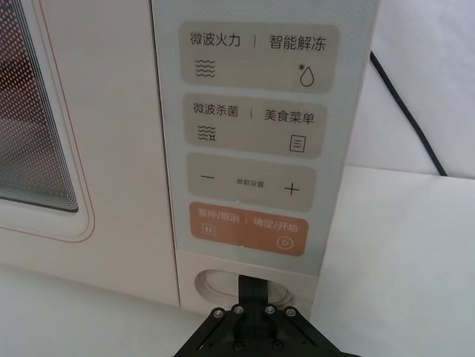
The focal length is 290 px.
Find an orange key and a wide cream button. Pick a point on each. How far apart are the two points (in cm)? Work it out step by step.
Orange key: pixel (248, 230), depth ≈ 14.5 cm
Wide cream button: pixel (220, 285), depth ≈ 18.0 cm
Gap across the image ≈ 4.3 cm
Depth gap = 18.0 - 14.5 = 3.5 cm
Straight-line distance = √(gap across the image² + depth gap²) = √(4.3² + 3.5²) = 5.5 cm
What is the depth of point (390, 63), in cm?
35.3
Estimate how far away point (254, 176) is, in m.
0.130
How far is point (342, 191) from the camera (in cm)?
36.5
